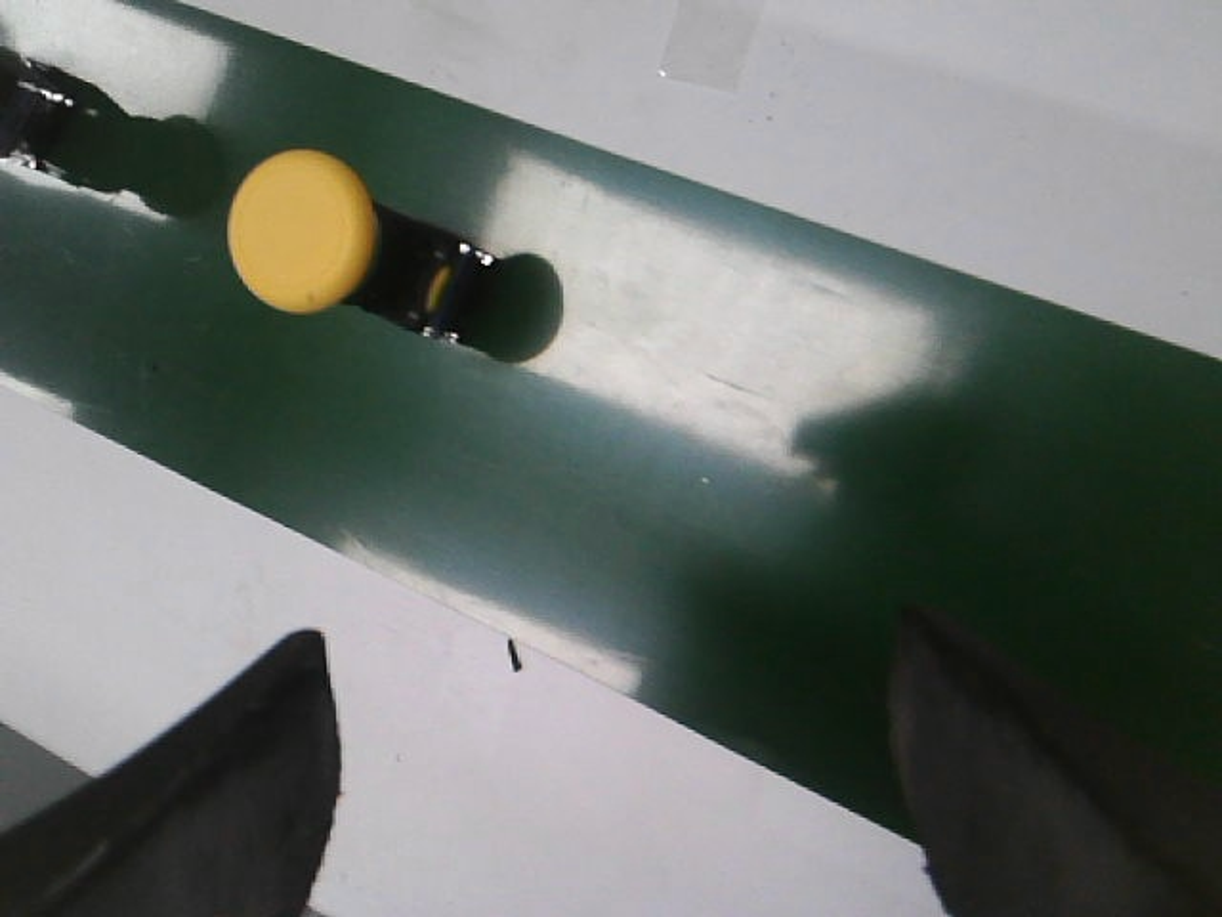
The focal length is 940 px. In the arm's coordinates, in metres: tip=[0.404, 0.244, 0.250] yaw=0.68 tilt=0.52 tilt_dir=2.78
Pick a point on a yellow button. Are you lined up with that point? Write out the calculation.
Yellow button: at (302, 224)
Going straight down, the gripper lands at: (781, 589)
Gap right in the picture ≈ -0.090 m
Gap up in the picture ≈ 0.088 m
Picture right, in the arm's axes = (cos(yaw), sin(yaw)) = (cos(0.68), sin(0.68)) = (0.778, 0.629)
Picture up, in the arm's axes = (-sin(yaw), cos(yaw)) = (-0.629, 0.778)
Move = gap right * picture right + gap up * picture up = -0.090 * (0.778, 0.629) + 0.088 * (-0.629, 0.778) = (-0.125, 0.012) m
Target = tip + move = (0.404, 0.244) + (-0.125, 0.012) = (0.279, 0.256) m
Length of the move = sqrt((-0.125)^2 + 0.012^2) = 0.126 m
Lined up (within 0.02 m)? 0.126 >= 0.02, so no
